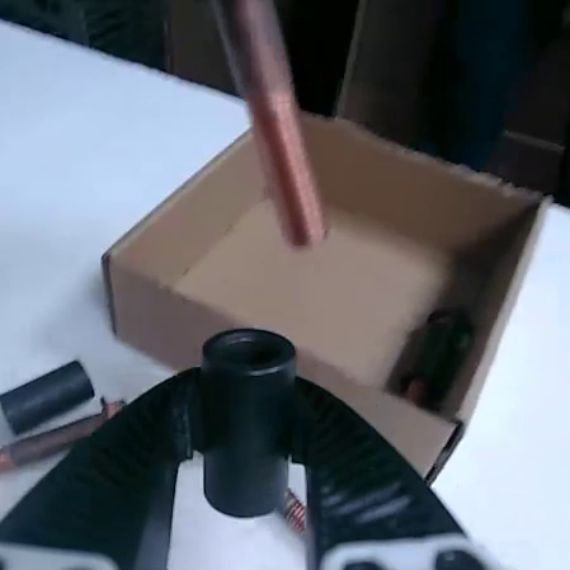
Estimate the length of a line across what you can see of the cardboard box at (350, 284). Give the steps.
Real size ≈ 16.6 cm
Endpoints: (156, 209), (498, 341)
Size in the image = sqrt((498 - 156)^2 + (341 - 209)^2) = 367 px
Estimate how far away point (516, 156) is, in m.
1.331
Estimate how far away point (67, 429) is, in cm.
23.2
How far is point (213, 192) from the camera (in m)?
0.319
